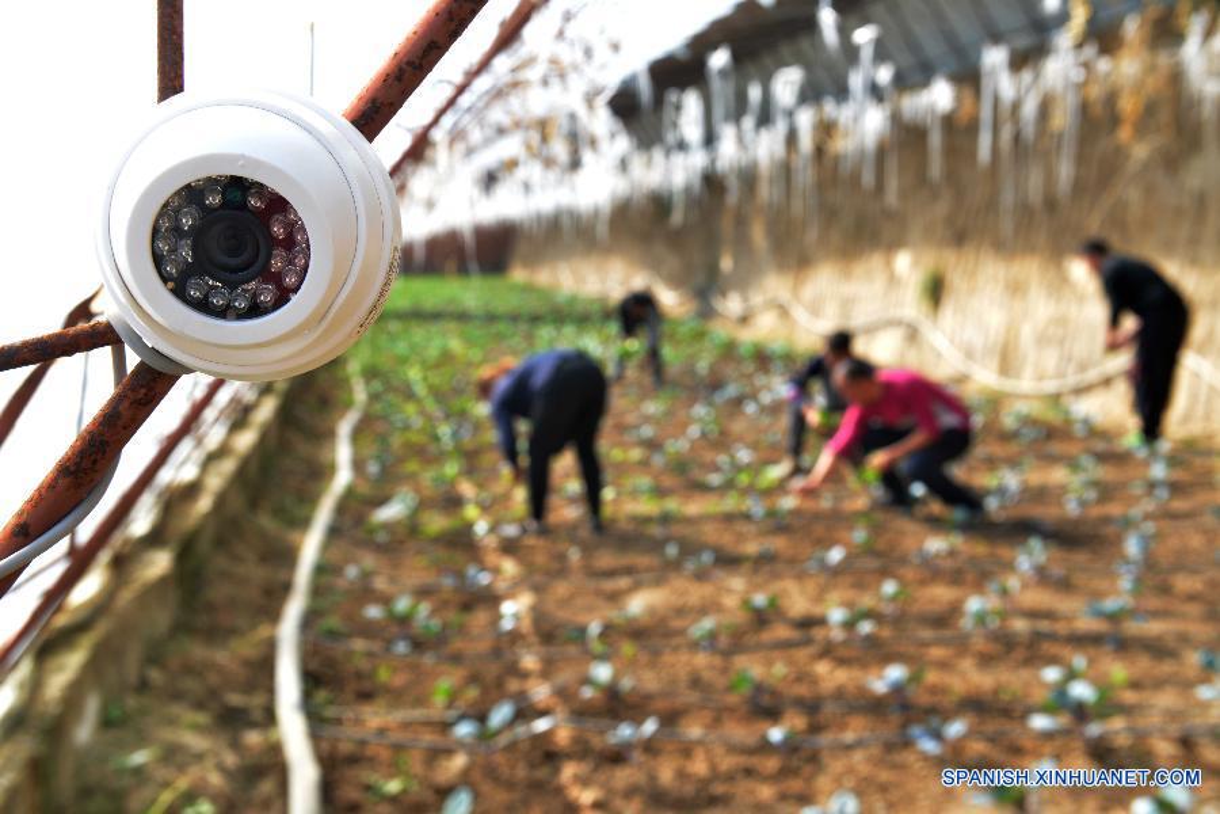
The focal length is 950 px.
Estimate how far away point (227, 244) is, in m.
0.734
